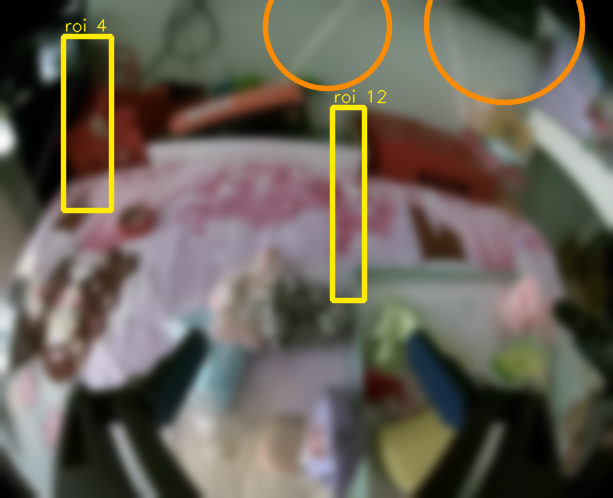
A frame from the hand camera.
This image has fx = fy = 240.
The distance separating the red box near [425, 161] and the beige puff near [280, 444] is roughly 19.7 inches.
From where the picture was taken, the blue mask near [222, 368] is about 5.9 inches away.
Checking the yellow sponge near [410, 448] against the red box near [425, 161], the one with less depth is the yellow sponge.
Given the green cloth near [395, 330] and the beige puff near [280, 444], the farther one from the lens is the green cloth.
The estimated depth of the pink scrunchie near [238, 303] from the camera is 7.0 inches.
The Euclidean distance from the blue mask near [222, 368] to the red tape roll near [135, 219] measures 9.6 inches.
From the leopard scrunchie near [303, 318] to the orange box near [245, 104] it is 12.5 inches.
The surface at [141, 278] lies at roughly 8.3 inches from the camera.
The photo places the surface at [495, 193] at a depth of 18.9 inches.
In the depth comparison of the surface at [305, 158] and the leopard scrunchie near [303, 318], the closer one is the leopard scrunchie near [303, 318].
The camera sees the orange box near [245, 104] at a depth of 11.4 inches.
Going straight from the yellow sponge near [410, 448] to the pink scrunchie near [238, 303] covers 6.9 inches.
